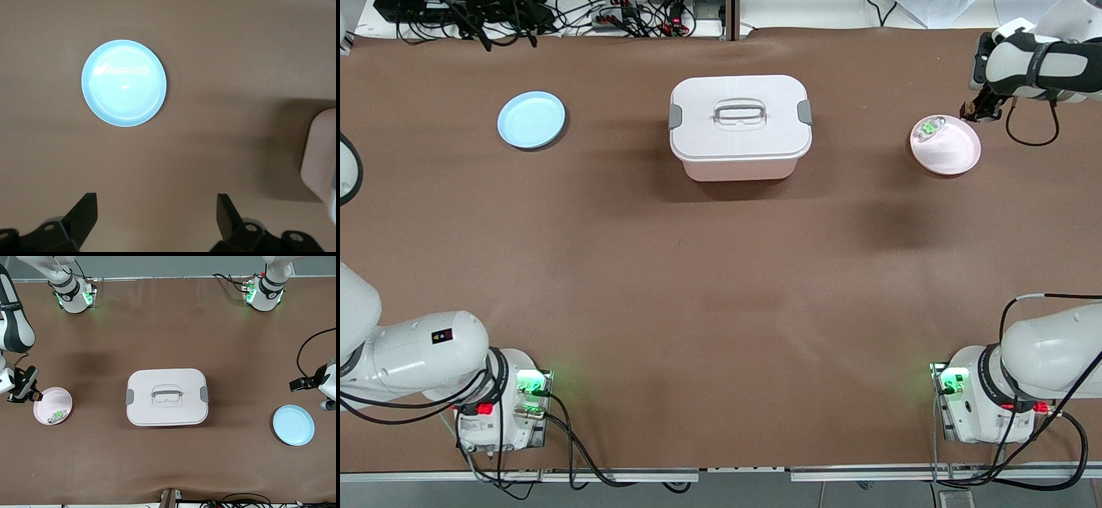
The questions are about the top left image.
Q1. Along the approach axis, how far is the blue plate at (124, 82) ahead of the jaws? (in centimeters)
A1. 30 centimeters

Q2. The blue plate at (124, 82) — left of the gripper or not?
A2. yes

